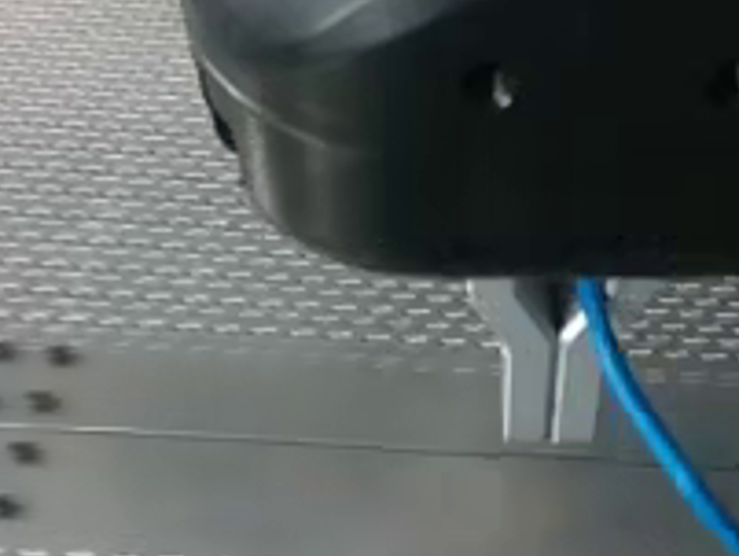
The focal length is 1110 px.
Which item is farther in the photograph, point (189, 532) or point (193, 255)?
point (193, 255)

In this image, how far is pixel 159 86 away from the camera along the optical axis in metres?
0.74

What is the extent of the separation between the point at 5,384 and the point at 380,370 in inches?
7.26

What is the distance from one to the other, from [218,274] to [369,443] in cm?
14.2

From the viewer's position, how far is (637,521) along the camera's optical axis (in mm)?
510

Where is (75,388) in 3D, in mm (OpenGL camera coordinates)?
(-145, -55, -567)

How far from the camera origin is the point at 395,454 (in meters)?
0.54

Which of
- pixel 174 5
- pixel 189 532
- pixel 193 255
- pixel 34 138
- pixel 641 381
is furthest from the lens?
pixel 174 5

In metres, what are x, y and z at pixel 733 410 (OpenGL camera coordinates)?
(0.186, -0.067, -0.556)

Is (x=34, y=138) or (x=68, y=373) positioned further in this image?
(x=34, y=138)

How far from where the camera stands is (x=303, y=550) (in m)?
0.50

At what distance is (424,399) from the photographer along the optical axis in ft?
1.84

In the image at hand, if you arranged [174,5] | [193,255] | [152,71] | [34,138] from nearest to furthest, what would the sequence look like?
[193,255] → [34,138] → [152,71] → [174,5]

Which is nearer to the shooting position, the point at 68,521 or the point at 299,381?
the point at 68,521

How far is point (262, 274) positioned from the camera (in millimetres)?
623

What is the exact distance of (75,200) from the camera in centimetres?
66.5

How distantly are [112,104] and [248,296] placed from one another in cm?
19.1

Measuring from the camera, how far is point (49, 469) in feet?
1.75

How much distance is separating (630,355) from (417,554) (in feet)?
0.55

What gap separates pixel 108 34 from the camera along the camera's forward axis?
78.3 centimetres

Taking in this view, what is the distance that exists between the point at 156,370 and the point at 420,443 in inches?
5.55

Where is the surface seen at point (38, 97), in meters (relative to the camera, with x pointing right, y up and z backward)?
(-0.206, 0.112, -0.735)

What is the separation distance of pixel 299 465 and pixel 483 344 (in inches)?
4.81
